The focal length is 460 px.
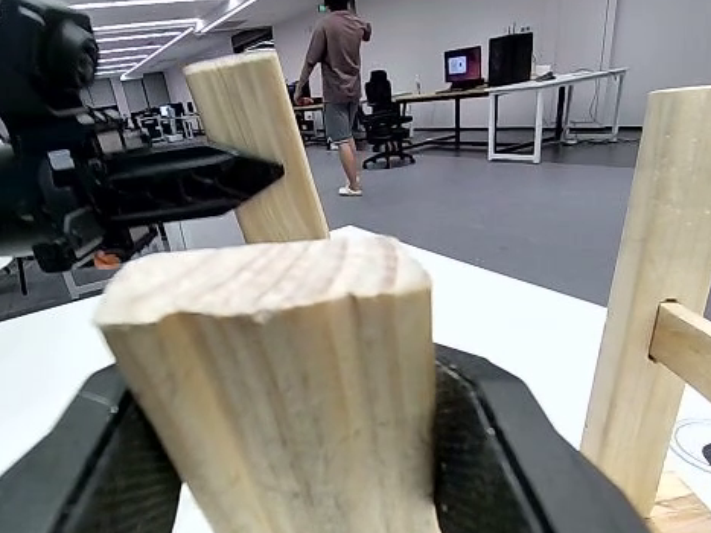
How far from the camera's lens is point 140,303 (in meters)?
0.06

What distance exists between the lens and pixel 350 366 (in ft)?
0.21

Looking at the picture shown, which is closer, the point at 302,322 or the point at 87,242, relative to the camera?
the point at 302,322

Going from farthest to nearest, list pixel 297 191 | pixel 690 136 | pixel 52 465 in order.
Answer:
pixel 297 191
pixel 690 136
pixel 52 465

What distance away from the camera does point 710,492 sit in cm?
29.3

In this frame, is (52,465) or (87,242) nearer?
(52,465)

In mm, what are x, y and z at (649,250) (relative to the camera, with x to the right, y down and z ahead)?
(107, -5, 183)

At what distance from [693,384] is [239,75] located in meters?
0.20

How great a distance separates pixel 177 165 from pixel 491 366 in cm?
17.2

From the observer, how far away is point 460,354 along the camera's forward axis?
80 millimetres

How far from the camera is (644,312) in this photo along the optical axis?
0.19 metres

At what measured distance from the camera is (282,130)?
19.9 cm

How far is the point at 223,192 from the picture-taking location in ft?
0.68

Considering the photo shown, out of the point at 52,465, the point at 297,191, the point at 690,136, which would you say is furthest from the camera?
the point at 297,191

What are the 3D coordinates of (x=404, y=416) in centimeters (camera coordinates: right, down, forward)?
(0.8, 2.4, 7.2)

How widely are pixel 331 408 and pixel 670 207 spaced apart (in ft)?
0.53

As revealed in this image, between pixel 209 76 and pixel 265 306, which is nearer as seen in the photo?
pixel 265 306

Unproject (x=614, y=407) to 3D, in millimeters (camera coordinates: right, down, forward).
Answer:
(109, 60, 202)

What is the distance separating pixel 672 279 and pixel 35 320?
765mm

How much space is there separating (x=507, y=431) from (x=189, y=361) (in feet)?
0.14

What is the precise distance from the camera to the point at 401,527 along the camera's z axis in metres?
0.08

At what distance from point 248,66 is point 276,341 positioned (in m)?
0.16

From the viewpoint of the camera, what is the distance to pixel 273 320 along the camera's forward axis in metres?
0.06
